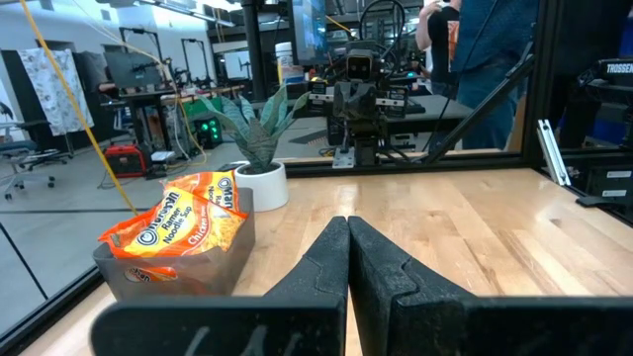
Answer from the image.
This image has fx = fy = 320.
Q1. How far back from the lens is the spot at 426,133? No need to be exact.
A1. Roughly 112 centimeters from the viewpoint.

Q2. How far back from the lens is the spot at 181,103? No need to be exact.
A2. Roughly 468 centimeters from the viewpoint.

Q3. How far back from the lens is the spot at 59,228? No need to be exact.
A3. Roughly 275 centimeters from the viewpoint.

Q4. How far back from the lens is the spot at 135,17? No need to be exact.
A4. Roughly 467 centimeters from the viewpoint.

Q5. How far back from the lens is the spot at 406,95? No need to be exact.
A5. Roughly 56 centimeters from the viewpoint.

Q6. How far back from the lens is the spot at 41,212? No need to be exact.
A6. Roughly 315 centimeters from the viewpoint.

